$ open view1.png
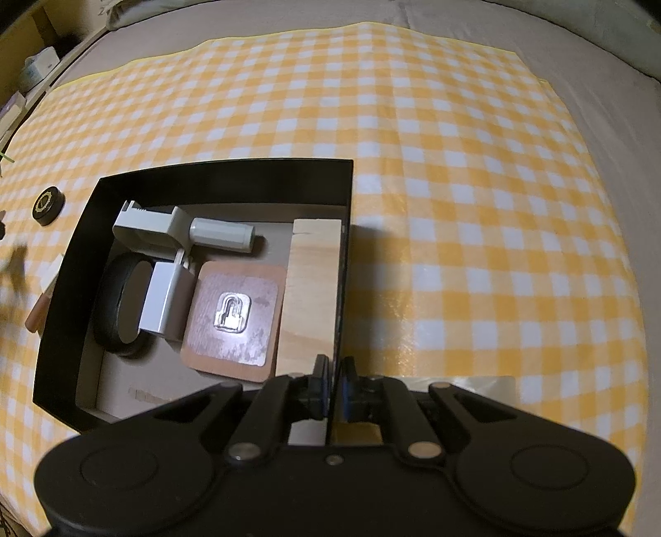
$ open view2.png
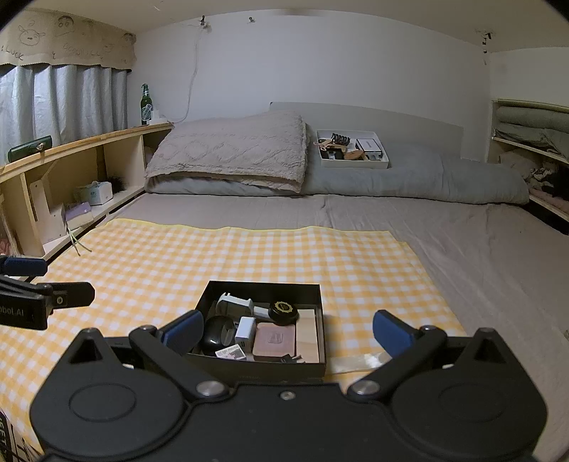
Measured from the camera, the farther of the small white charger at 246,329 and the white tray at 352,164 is the white tray.
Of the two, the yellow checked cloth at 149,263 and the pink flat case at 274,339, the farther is the yellow checked cloth.
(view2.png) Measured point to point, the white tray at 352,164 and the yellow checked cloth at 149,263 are 90.1 cm apart.
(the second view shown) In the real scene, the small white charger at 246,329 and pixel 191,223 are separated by 55.4 cm, point to point.
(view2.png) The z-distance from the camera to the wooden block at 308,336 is 40.1 cm.
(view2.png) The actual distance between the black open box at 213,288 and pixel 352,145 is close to 102.0 cm.
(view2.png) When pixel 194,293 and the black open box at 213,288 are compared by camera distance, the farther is pixel 194,293.
